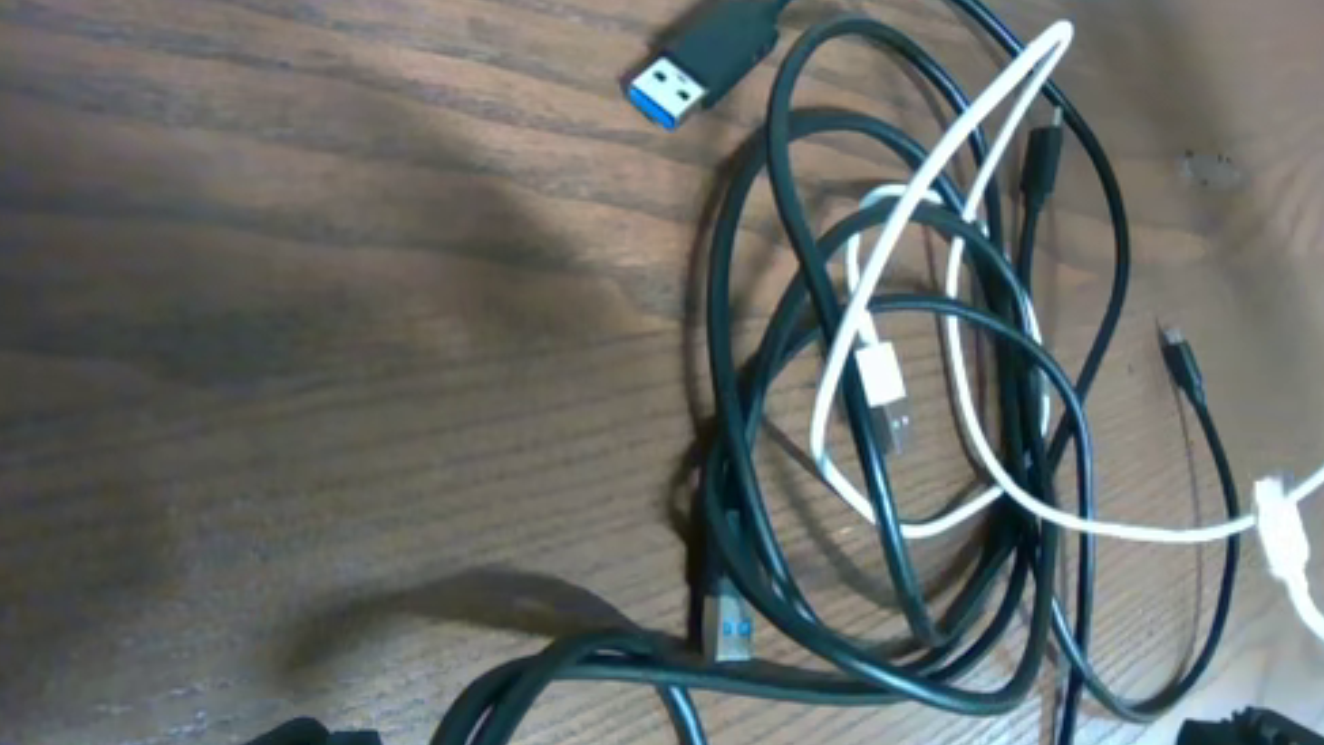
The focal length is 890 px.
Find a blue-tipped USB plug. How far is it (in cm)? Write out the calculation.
Position in the image: (713, 53)
Edge pixels: (680, 31), (730, 85)
Span in pixels = √((730 − 680)² + (85 − 31)²) = 74 px
Actual span ≈ 1.5 cm
Distance = focal length × actual span / span in pixels = 890 × 1.5 / 74 = 18.0 cm
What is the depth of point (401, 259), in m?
0.15
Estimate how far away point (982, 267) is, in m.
0.25
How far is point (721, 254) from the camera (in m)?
0.19
